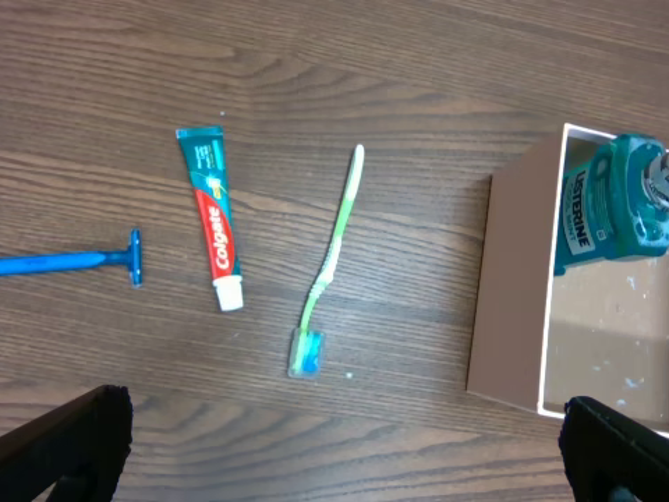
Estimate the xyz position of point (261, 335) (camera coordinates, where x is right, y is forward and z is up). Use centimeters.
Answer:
(-5.5, 34.2, -6.3)

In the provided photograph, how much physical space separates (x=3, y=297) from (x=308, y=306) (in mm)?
216

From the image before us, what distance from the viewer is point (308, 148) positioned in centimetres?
37.3

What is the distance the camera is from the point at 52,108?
35.1cm

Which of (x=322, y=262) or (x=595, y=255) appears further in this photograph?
(x=322, y=262)

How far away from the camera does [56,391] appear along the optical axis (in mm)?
316

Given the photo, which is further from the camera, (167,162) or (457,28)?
(457,28)

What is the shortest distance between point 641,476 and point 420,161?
0.336m

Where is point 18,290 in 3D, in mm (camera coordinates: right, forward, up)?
(-224, 324, -28)

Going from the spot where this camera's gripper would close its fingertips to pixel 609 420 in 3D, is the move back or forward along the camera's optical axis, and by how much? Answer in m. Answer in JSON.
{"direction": "back", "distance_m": 0.017}

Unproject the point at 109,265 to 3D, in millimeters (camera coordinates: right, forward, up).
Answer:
(-165, 335, -11)

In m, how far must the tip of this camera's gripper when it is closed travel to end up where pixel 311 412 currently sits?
0.257

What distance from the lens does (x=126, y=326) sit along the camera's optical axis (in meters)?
0.330

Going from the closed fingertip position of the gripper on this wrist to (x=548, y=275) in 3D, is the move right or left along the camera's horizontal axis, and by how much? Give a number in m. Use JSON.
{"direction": "right", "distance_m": 0.130}

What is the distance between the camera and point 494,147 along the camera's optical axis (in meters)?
0.397

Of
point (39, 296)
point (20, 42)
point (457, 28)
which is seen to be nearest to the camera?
point (39, 296)

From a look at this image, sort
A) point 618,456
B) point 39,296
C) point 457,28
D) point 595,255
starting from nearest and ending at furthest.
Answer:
point 618,456, point 595,255, point 39,296, point 457,28

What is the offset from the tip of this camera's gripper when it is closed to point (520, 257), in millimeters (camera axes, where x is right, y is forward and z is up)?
(128, 216, 30)

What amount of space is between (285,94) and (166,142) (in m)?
0.104

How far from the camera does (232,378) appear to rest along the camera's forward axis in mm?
334

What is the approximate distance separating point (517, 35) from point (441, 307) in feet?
0.887

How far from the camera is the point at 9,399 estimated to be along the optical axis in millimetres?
311

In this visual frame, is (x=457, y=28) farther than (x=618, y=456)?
Yes

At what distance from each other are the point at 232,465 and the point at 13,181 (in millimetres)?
262

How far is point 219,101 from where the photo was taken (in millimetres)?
370

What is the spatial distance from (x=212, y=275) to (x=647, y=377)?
37.0 cm

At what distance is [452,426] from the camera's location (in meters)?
0.349
